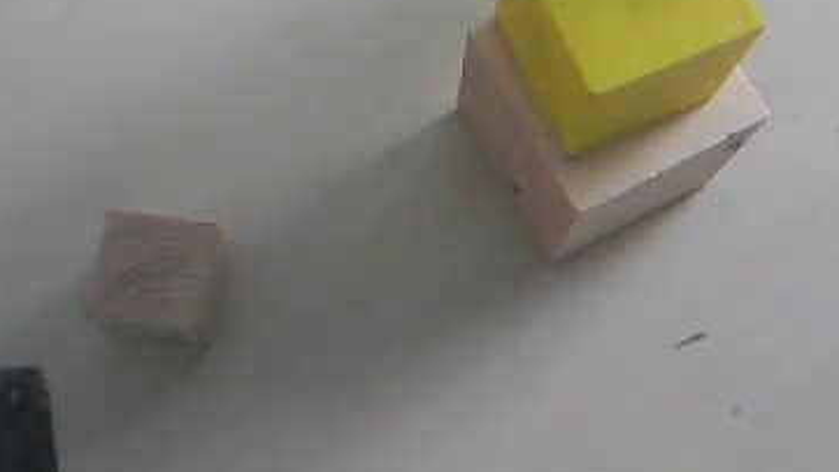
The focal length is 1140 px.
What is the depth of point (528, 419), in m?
0.44
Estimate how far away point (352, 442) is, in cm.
43.1
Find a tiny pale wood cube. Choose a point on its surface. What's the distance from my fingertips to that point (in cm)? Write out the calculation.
Where the fingertips would meet: at (525, 460), depth ~ 12.0 cm
Tiny pale wood cube: at (159, 266), depth ~ 40.6 cm
Forward = object depth - fingertip depth = 40.6 - 12.0 = 28.6 cm
Right of the fingertips ~ -12.5 cm
Down from the fingertips ~ 0.7 cm
Distance = sqrt(forward**2 + right**2 + down**2) = sqrt(28.6**2 + (-12.5)**2 + 0.7**2) = 31.2 cm
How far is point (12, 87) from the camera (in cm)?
46.2
